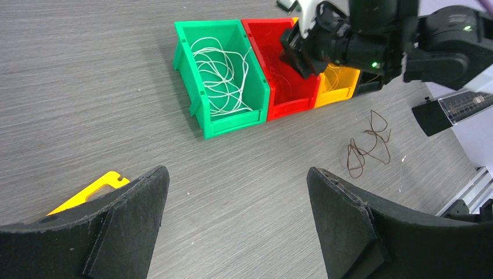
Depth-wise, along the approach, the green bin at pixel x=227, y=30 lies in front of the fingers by 0.35 m.
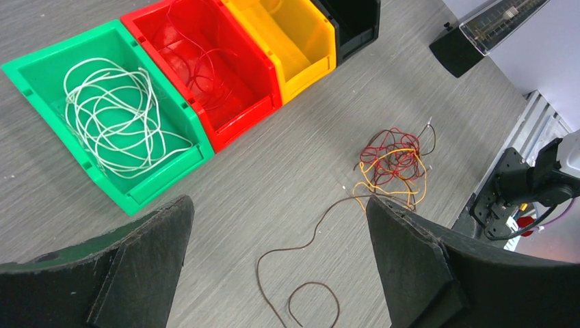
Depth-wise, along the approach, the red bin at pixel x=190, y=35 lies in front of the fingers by 0.34 m.
